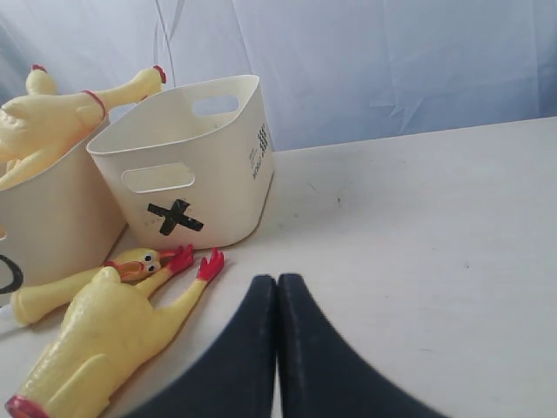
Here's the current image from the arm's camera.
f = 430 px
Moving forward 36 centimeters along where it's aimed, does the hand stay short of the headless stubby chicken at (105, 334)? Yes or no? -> No
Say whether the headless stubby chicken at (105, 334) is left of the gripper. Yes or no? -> Yes
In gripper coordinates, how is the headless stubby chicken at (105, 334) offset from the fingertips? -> Left: 13.0 centimeters, down: 14.9 centimeters, forward: 17.4 centimeters
